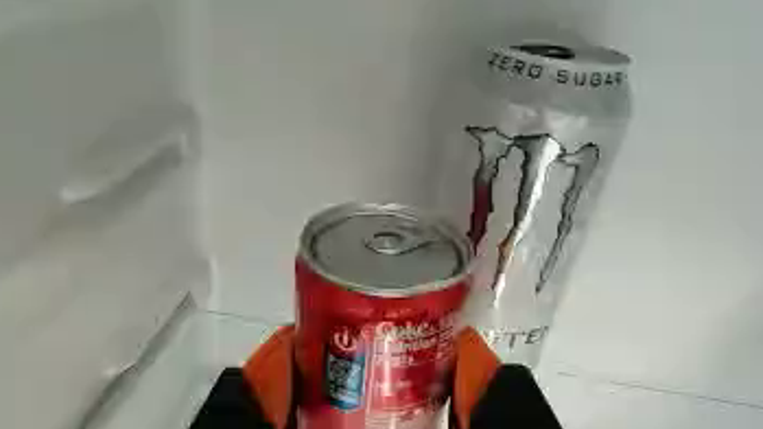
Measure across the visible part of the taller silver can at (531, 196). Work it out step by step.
Physical size ≈ 5.0 cm
Edge pixels: (470, 177), (593, 216)
Size in the image = √((593 − 470)² + (216 − 177)²) = 129 px
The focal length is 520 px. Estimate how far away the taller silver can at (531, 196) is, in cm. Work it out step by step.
Depth = focal length × physical size / size in the image = 520 × 5.0 / 129 = 20.2 cm
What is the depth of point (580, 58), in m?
0.186
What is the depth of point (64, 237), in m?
0.188
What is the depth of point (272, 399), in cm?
15.3
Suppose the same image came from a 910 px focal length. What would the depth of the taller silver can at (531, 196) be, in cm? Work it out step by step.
Depth = focal length × physical size / size in the image = 910 × 5.0 / 129 = 35.3 cm
